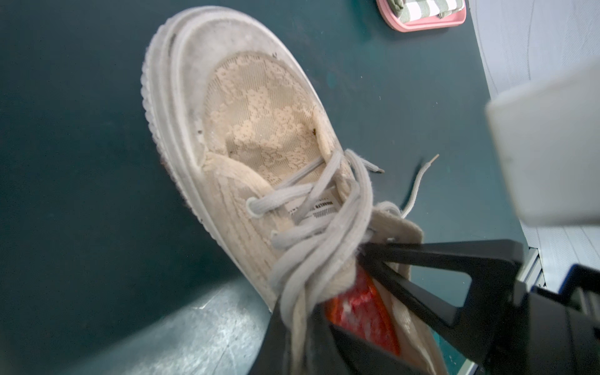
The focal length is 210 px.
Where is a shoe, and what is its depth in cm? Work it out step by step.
Pixel: (259, 164)
Endpoints: (198, 218), (334, 133)
Apparent size = sqrt((334 - 198)^2 + (218 - 133)^2) = 160 px
Physical size: about 8.6 cm
Depth = focal length * physical size / apparent size = 210 * 8.6 / 160 = 11.3 cm
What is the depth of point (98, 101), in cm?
10.5
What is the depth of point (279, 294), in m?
0.08
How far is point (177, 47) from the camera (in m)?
0.10
